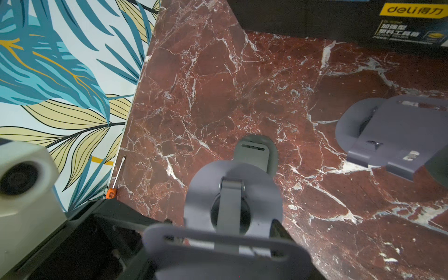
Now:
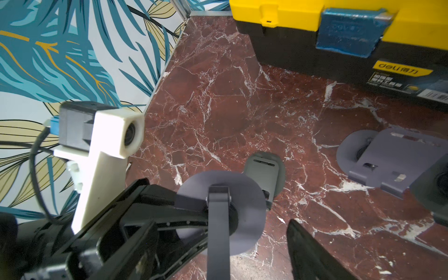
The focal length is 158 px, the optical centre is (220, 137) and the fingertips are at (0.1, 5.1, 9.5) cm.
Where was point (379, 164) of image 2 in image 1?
[385, 141]
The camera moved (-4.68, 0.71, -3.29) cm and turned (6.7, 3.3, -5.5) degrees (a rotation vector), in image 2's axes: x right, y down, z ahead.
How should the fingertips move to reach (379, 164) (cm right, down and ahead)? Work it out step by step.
Match in image 1: (385, 141)
Lens distortion: small
With the camera's turn undone = (385, 141) rotated by (-6.7, -3.3, 5.5) degrees = (367, 174)
Shift in x = 367 − 379 = -12 px
Pixels from centre = 367 − 220 = 147 px
Depth = (focal length × move right − pixels from centre × move ahead) ÷ shift = (158 × (-4.68) − 147 × (-3.29)) ÷ (-12) = (-739.44 − (-483.63)) ÷ (-12) = -255.81 ÷ (-12) = 21.3 cm
Right of the camera ≈ 21.7 cm
Down from the camera ≈ 3.3 cm
From the fingertips = (right, down, depth) − fingertips = (21.7, 3.3, 21.3) − (0.1, 5.1, 9.5) = (21.6, -1.8, 11.8) cm
Would the fingertips close on that exact spot? no
